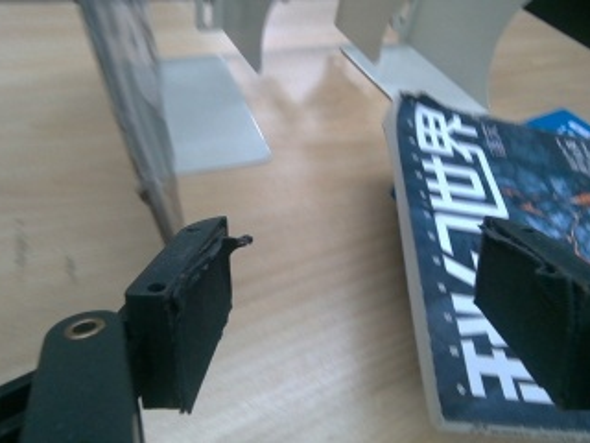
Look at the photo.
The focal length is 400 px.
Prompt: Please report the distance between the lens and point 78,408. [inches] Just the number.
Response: 2.0

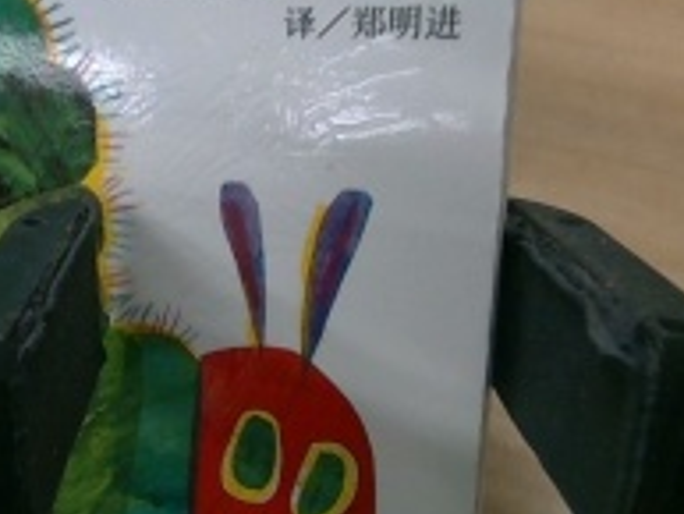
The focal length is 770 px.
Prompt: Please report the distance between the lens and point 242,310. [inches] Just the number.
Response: 3.7

